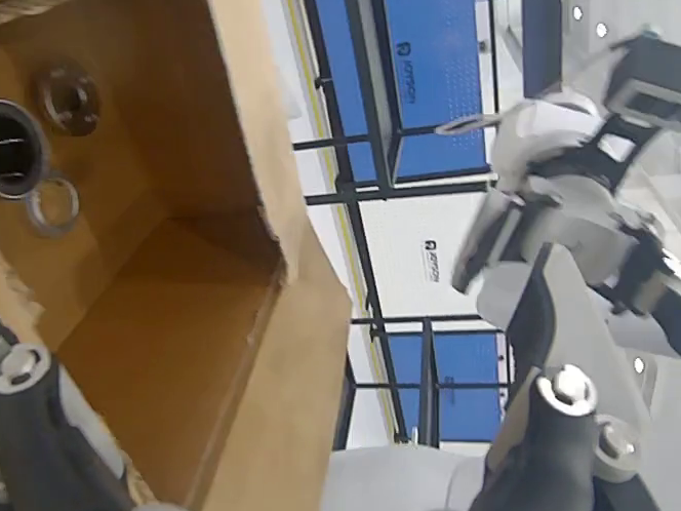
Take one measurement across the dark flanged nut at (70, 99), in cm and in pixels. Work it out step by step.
Physical span ≈ 5.6 cm
Endpoints: (41, 70), (96, 126)
Span in the image = √((96 - 41)² + (126 - 70)²) = 78 px
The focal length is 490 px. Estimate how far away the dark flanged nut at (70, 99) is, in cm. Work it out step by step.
Distance = focal length × physical span / span in the image = 490 × 5.6 / 78 = 35.2 cm
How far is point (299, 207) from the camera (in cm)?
41.4
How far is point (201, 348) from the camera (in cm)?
32.7
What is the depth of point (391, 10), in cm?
295.2
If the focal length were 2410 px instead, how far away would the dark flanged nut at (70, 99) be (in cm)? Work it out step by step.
Distance = focal length × physical span / span in the image = 2410 × 5.6 / 78 = 173.0 cm
